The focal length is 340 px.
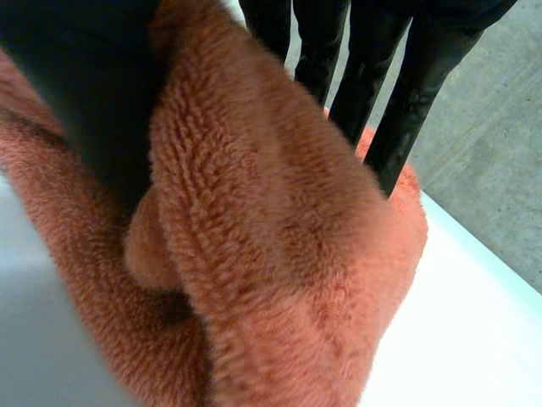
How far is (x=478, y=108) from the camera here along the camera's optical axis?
0.540 m

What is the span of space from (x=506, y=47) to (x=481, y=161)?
0.590ft

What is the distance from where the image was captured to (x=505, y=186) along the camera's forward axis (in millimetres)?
518

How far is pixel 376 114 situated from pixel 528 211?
295mm

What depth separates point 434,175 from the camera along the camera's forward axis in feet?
1.908

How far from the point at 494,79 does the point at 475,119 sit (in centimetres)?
6.5

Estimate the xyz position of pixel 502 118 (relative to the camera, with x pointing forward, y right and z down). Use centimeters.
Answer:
(52.0, 36.9, -13.0)

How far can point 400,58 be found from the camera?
1.998 feet

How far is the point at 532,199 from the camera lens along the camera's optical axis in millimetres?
498

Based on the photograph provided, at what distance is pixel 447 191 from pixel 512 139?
0.121 meters

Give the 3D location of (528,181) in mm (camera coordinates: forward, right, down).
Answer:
(500, 395, -29)

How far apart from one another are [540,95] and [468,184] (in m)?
0.159

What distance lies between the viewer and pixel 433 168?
1.911 ft

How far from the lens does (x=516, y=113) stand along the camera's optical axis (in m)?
0.509

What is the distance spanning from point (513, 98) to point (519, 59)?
59mm

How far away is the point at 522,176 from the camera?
50.5 cm

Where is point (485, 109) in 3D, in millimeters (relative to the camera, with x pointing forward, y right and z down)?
(534, 352, -147)

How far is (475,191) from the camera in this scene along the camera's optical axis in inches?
21.40
